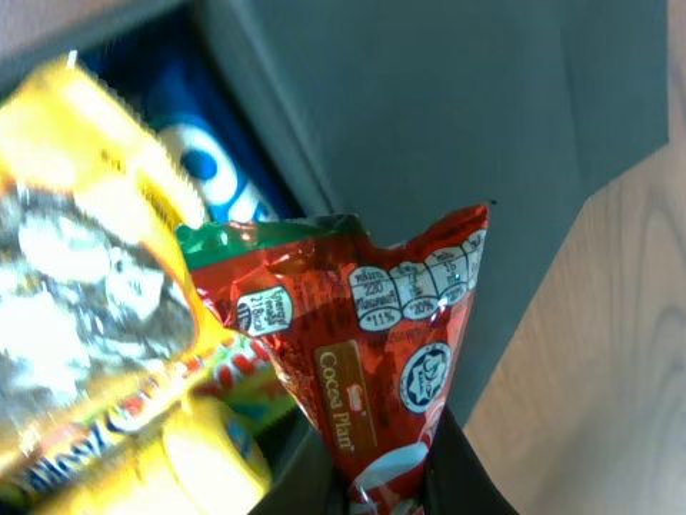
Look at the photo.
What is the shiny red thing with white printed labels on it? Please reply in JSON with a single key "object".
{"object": "snack wrapper"}

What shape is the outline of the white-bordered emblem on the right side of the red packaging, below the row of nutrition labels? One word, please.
Round

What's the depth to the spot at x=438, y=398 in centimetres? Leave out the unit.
6.2

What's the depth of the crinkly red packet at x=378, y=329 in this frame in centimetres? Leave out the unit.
6.1

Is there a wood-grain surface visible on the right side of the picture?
Yes, a light brown wood-grain surface shows on the right.

